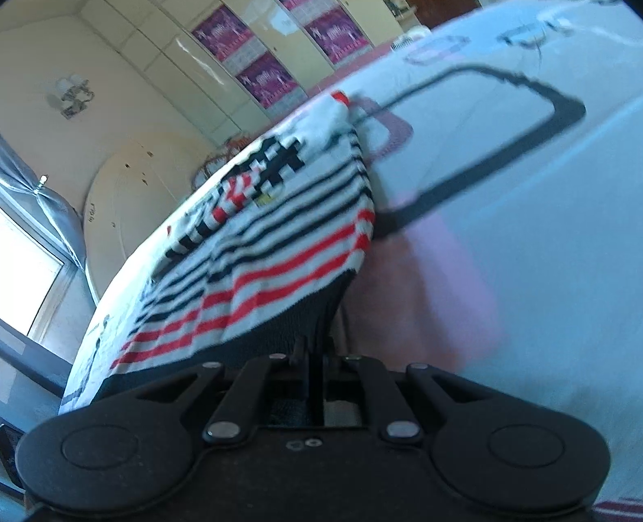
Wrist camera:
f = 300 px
From the look of it, pixel (82, 99) is 1300 millimetres from the camera.
Comparing pixel (351, 304) with pixel (333, 152), the object at greater depth is pixel (333, 152).
The distance from the camera to pixel (177, 119) is 2328 millimetres.
The straight-line distance between pixel (421, 171) and pixel (380, 105) is 189 millimetres.
Pixel (421, 171) is at a depth of 231 millimetres.
